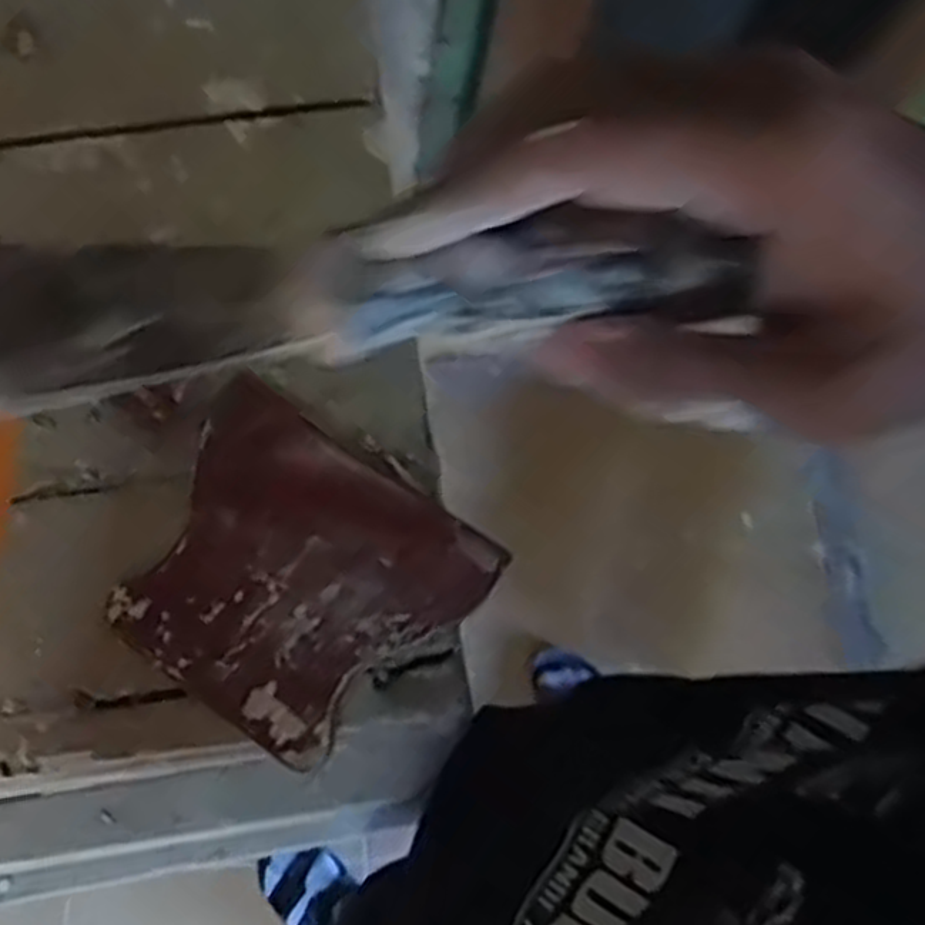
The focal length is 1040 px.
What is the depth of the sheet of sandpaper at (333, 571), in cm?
37.0
